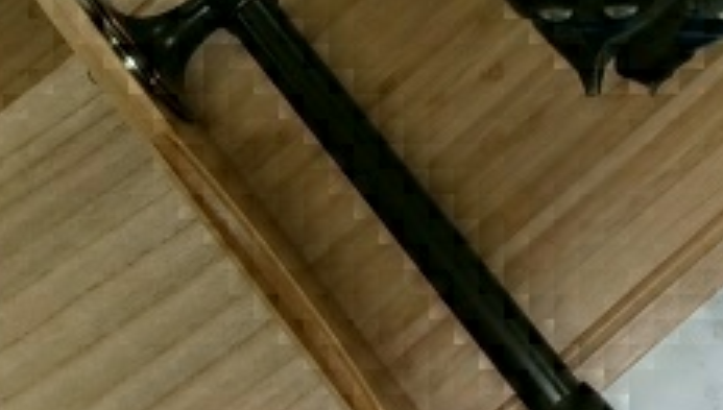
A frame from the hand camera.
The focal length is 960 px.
- How far into the scene is pixel column 170, row 292, counting from the camera?
[A] 90.8 cm
[B] 184.0 cm
[C] 44.8 cm
[D] 22.1 cm
- C
- How far into the scene is pixel column 705, row 176, counting from the camera?
[A] 85.4 cm
[B] 59.8 cm
[C] 122.0 cm
[D] 41.8 cm
- D
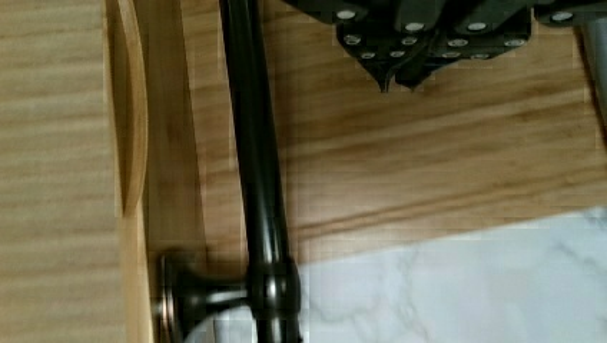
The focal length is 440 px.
- How far into the scene is pixel column 255, row 85, counting from the camera?
[A] 36.4 cm
[B] 81.6 cm
[C] 54.5 cm
[D] 24.3 cm
- D
- How far into the scene is pixel column 301, row 63, counting from the camera?
[A] 30.3 cm
[B] 17.4 cm
- A
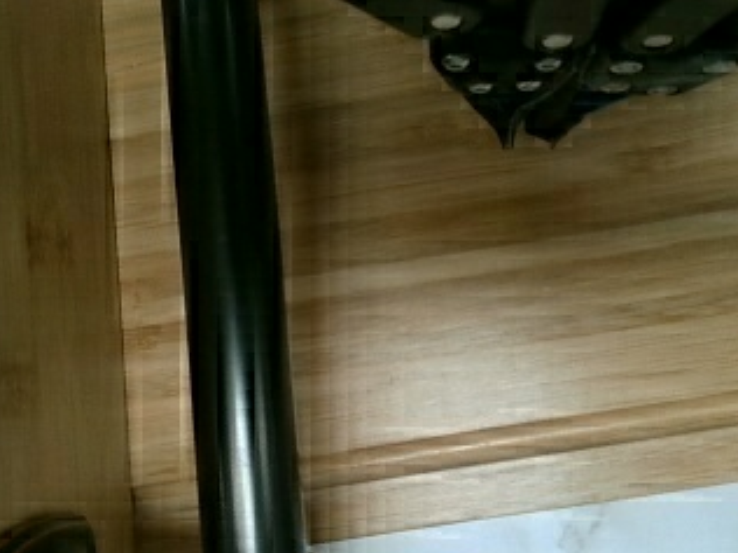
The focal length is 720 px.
- How far into the scene is pixel column 561, row 313, counting from the camera?
[A] 46.1 cm
[B] 100.7 cm
[C] 21.1 cm
[D] 9.7 cm
- C
- How far into the scene is pixel column 131, row 106, counting from the camera?
[A] 23.0 cm
[B] 41.9 cm
- A
